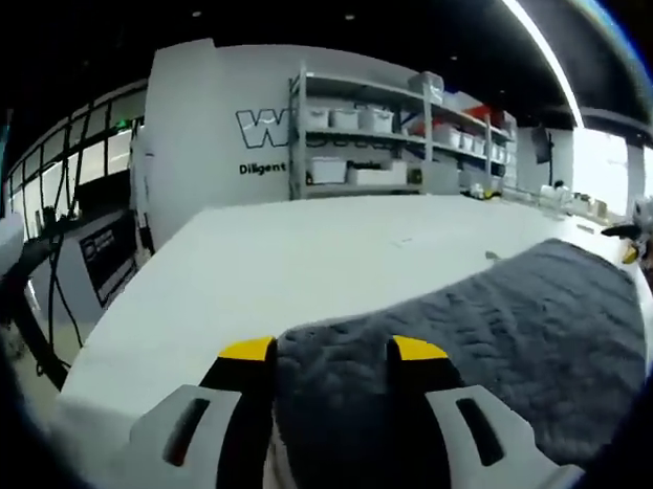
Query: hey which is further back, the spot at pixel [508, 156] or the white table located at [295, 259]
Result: The spot at pixel [508, 156], I'd say.
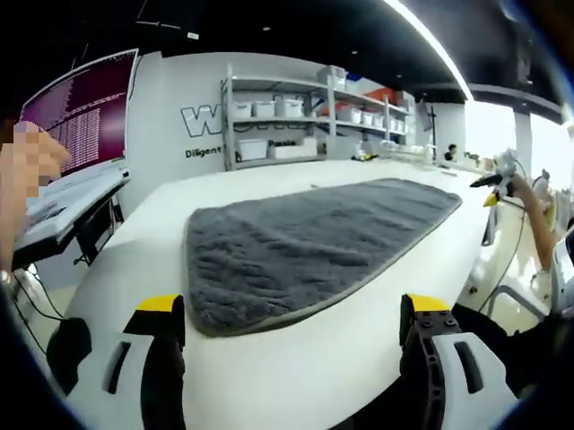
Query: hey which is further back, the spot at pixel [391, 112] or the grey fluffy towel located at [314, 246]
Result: The spot at pixel [391, 112], I'd say.
